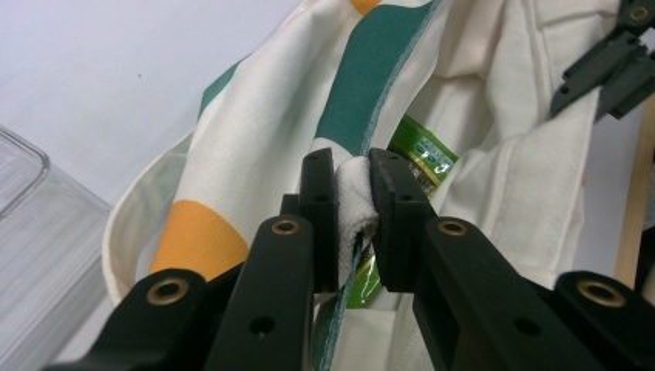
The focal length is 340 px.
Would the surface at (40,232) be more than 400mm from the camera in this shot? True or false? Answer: false
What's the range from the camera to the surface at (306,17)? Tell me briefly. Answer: The surface at (306,17) sits about 210mm away.
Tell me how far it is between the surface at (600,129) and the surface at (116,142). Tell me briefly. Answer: The distance is about 395mm.
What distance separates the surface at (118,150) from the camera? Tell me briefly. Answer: About 224mm from the camera.
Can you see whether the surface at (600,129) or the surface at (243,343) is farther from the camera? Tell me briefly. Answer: My answer is the surface at (600,129).
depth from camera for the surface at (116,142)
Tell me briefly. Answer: Maybe 226mm.
